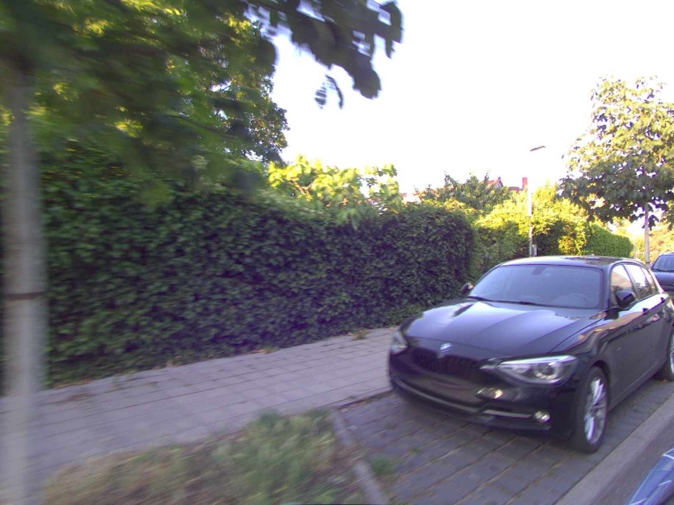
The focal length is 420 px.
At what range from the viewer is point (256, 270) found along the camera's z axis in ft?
20.6

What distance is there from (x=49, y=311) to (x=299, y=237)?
3474mm

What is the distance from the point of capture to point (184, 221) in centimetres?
540

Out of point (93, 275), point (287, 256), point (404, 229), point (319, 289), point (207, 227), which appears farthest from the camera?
point (404, 229)

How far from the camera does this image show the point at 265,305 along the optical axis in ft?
21.1

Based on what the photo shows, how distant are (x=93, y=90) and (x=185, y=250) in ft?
11.8

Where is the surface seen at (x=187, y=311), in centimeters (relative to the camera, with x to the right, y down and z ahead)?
(-199, 75, 557)

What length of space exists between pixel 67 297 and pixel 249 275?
2273mm

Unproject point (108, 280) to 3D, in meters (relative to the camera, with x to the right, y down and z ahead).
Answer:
(-2.71, 0.32, 4.98)

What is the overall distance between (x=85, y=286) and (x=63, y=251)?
477 mm

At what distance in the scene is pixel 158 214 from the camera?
5263 mm

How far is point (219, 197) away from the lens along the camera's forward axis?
583cm

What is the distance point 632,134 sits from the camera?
8.53 metres

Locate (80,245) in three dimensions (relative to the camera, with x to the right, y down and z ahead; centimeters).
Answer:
(-285, -7, 468)

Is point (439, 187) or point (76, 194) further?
point (439, 187)

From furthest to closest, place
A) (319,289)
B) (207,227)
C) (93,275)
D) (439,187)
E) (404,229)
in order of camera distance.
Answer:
(439,187)
(404,229)
(319,289)
(207,227)
(93,275)

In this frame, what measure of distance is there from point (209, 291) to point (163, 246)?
0.90 meters

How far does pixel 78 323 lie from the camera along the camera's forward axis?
16.2 feet

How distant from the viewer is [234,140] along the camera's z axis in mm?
2652

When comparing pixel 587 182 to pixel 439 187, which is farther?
pixel 439 187

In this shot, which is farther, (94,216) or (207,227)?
(207,227)

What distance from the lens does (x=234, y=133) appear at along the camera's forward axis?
2.40 m

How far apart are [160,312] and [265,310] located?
153cm
